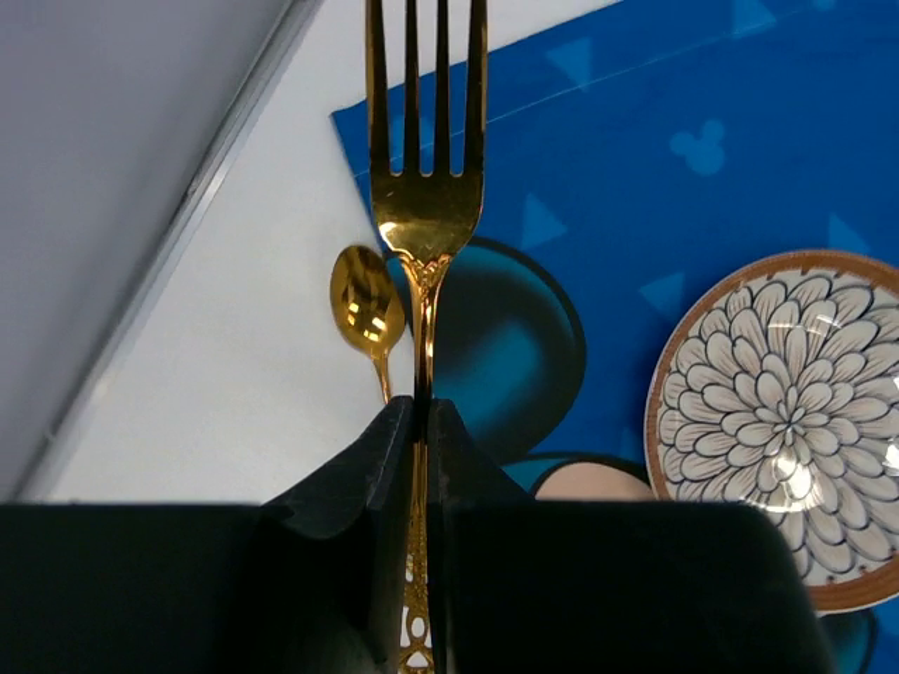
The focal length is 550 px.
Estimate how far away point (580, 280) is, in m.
0.337
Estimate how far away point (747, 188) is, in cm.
34.0
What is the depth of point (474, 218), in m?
0.129
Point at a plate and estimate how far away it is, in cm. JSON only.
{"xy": [773, 406], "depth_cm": 33.3}
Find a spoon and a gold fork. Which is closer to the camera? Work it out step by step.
Spoon: pixel (370, 316), depth ≈ 31.4 cm
Gold fork: pixel (426, 214), depth ≈ 13.0 cm
Comparison: 13.0 < 31.4
Answer: gold fork
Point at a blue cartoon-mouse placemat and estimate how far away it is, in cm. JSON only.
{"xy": [676, 143], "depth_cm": 33.9}
